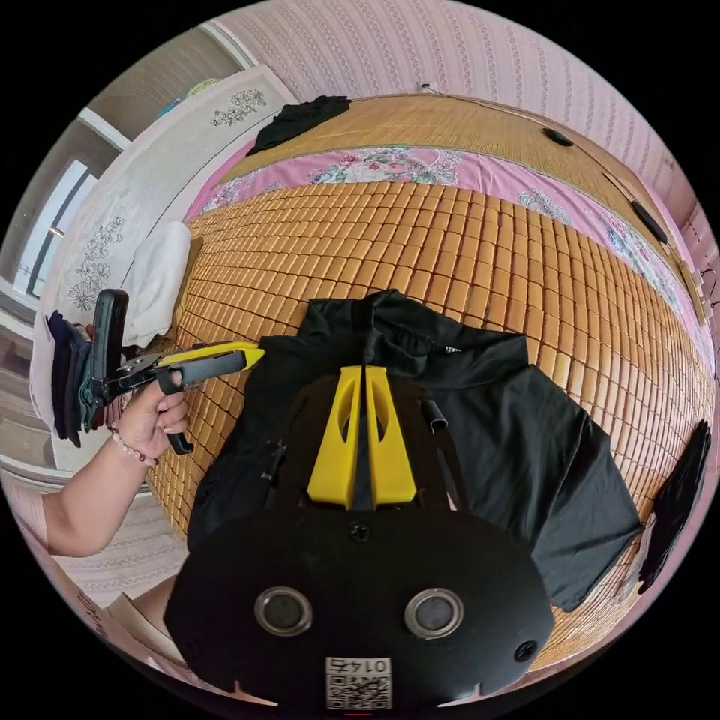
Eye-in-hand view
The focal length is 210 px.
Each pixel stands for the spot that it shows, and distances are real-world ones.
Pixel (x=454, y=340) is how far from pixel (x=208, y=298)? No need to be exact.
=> approx. 0.47 m
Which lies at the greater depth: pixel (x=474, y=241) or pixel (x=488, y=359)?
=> pixel (x=474, y=241)
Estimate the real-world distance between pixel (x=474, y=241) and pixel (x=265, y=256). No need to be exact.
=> approx. 0.36 m
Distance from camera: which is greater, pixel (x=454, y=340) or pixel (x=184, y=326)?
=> pixel (x=184, y=326)
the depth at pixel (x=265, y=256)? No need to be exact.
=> approx. 0.35 m
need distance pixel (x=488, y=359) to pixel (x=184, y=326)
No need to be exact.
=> approx. 0.58 m
